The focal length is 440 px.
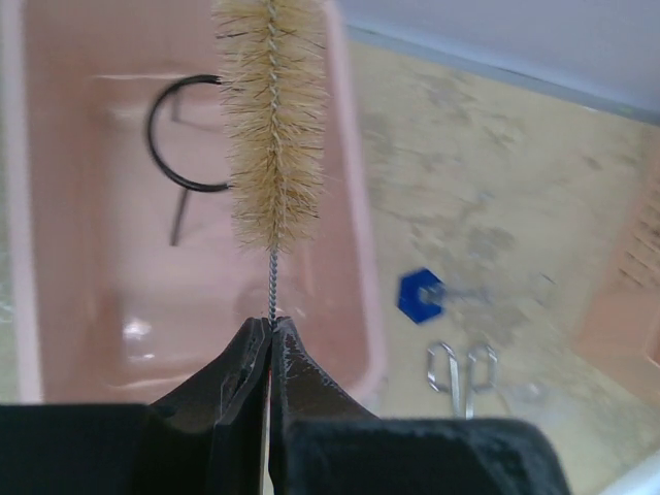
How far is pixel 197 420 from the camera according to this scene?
0.067 m

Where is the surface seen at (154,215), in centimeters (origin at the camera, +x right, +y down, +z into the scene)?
(-16.0, -2.9, 39.0)

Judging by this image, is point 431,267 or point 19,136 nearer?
point 19,136

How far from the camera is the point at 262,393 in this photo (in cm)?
9.1

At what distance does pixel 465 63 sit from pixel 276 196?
474 mm

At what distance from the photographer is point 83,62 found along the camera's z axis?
326 millimetres

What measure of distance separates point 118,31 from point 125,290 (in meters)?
0.207

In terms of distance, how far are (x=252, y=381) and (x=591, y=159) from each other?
1.910ft

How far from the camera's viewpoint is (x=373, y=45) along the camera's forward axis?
48.4 cm

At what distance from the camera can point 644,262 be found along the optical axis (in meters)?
0.495

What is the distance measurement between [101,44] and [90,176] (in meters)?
0.108

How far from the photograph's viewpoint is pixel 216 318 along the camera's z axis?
1.297ft

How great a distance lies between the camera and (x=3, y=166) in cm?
35.9

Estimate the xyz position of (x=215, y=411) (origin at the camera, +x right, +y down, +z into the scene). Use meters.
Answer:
(-0.019, 0.027, 0.071)

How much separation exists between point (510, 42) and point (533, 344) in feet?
1.077

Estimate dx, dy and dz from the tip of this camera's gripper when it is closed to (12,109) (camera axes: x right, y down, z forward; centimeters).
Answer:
(-16.5, -10.7, 9.6)

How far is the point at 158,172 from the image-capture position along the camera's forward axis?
1.298ft

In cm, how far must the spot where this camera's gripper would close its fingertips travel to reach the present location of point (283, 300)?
26.9

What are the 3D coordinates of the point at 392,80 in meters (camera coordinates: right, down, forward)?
(0.066, -0.179, 0.485)

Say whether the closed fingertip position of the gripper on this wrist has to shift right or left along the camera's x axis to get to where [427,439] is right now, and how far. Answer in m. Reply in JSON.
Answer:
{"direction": "right", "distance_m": 0.026}

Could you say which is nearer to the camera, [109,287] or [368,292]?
[368,292]

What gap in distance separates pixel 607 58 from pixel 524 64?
82mm

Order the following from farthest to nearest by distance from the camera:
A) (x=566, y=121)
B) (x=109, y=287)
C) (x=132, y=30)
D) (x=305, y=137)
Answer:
(x=566, y=121) > (x=109, y=287) > (x=132, y=30) > (x=305, y=137)

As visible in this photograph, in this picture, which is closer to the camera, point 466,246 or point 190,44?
point 190,44

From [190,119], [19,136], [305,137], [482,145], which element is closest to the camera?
[305,137]

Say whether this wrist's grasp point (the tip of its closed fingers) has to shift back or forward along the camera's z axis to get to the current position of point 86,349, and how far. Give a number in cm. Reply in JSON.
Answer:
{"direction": "forward", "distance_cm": 16.9}

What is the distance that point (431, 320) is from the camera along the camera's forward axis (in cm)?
46.2
